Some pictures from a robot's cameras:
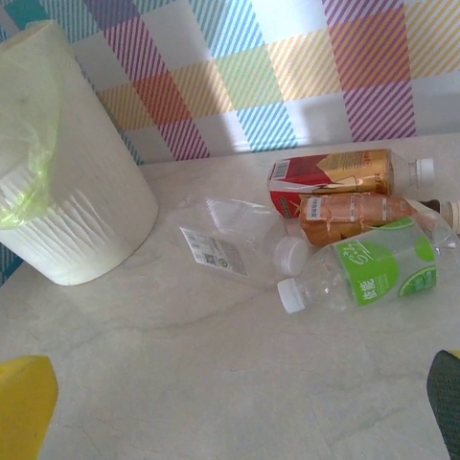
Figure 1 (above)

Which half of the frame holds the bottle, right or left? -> Right
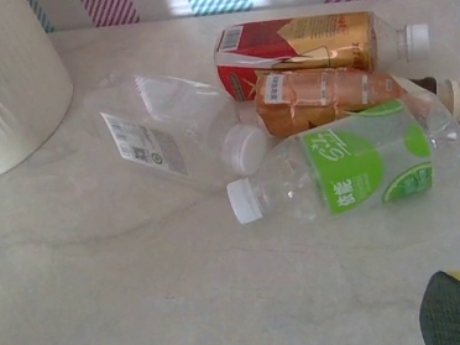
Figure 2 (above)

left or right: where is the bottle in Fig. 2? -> Right
